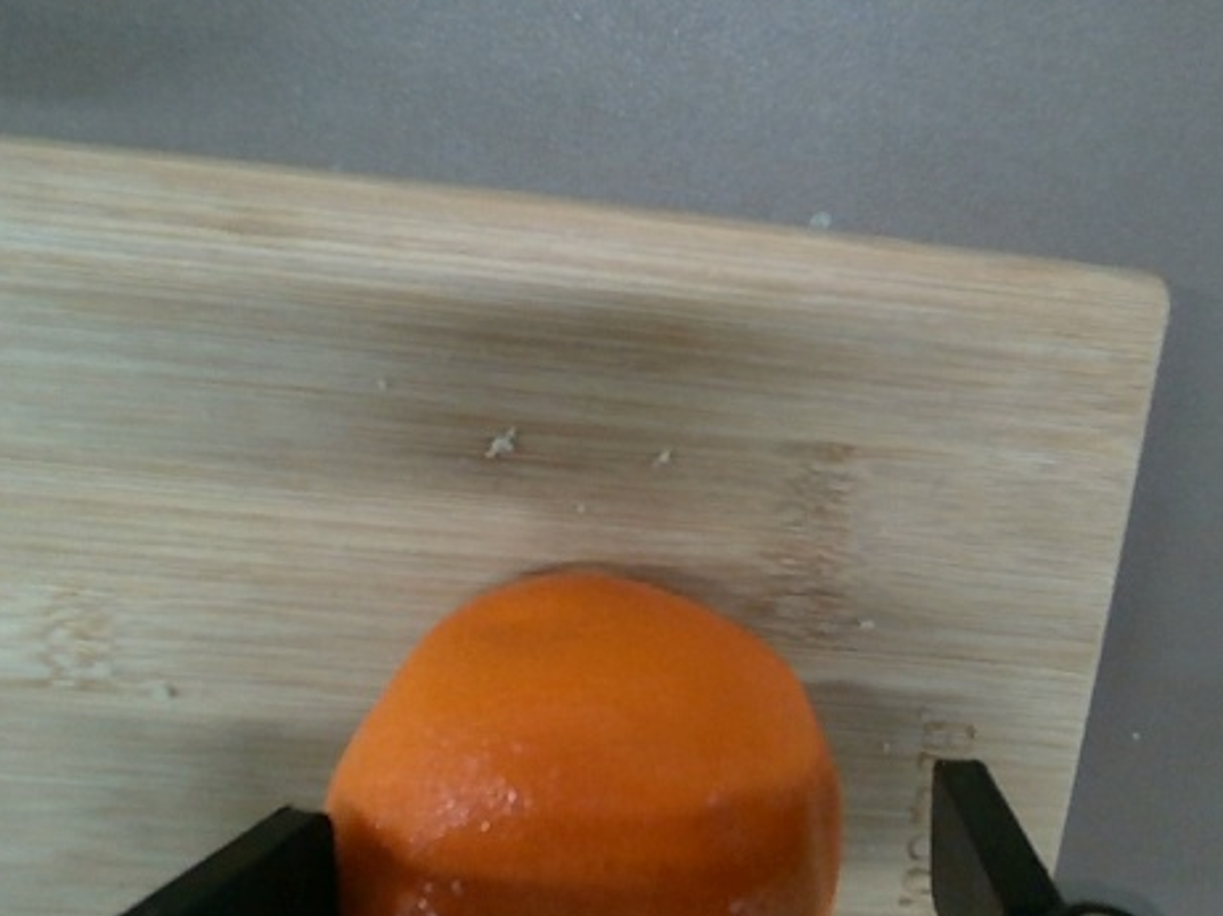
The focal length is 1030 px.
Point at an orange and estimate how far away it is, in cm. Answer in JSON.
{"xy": [586, 795], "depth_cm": 13.0}
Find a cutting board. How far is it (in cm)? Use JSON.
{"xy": [197, 424], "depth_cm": 16.6}
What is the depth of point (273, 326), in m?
0.165
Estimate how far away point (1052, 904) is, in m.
0.113
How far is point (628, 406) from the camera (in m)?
0.171
